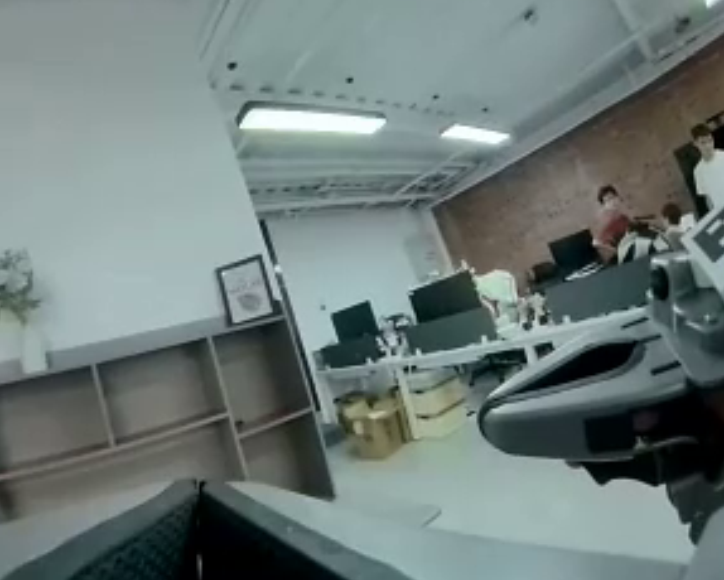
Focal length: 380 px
If I'm looking through this camera, how far away is the surface at x=326, y=482 (m)?
=> 1.14 m from the camera.
The surface at x=288, y=94 is how far from the camera (m)?
=> Roughly 3.01 m from the viewpoint.
For the surface at x=543, y=225 and the surface at x=61, y=336, how much farther from the camera is the first (m)?
=> Estimated 5.43 m.
Tell me the distance from the viewpoint to the surface at x=281, y=29. [m]
=> Estimated at 2.23 m.
How far from the camera would you say the surface at x=407, y=195 is (m)?
=> Maybe 6.26 m.
